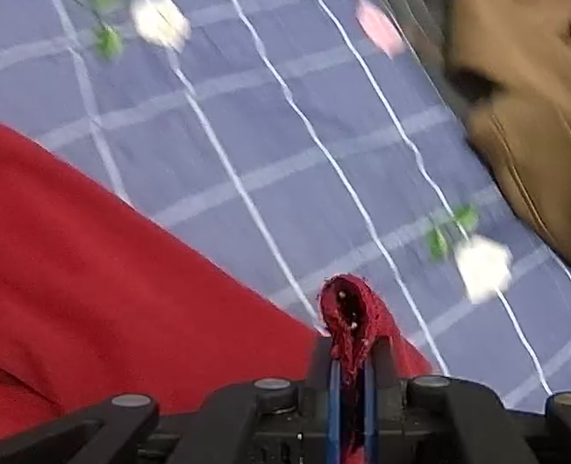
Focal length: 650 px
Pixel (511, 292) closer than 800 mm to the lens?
yep
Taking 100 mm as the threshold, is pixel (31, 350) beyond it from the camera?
yep
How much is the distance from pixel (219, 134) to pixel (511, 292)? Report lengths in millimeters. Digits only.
222
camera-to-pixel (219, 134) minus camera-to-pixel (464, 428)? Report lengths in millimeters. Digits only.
316
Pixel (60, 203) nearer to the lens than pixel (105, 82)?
yep
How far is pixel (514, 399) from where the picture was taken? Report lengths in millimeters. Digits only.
391
